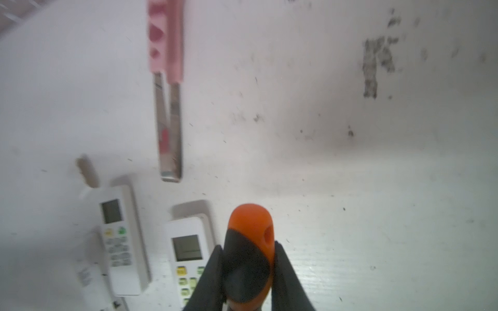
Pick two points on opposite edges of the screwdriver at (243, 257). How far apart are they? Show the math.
True span ~ 2.2 cm
Edge pixels: (222, 257), (274, 257)
Apparent span = 274 - 222 = 52 px
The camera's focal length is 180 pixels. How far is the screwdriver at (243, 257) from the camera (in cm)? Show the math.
Depth = focal length * true span / apparent span = 180 * 2.2 / 52 = 7.6 cm
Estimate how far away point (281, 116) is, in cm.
17.0
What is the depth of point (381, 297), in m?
0.147
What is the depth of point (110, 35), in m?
0.244
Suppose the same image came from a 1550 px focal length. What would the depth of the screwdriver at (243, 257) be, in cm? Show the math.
Depth = focal length * true span / apparent span = 1550 * 2.2 / 52 = 65.6 cm
